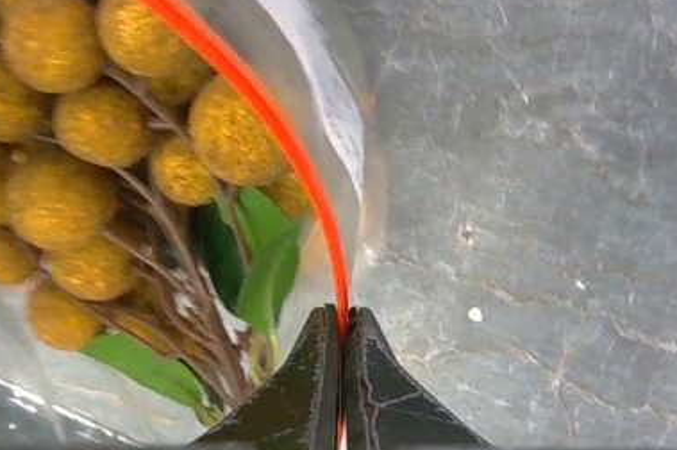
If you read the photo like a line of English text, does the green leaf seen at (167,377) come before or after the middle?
before
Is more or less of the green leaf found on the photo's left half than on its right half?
more
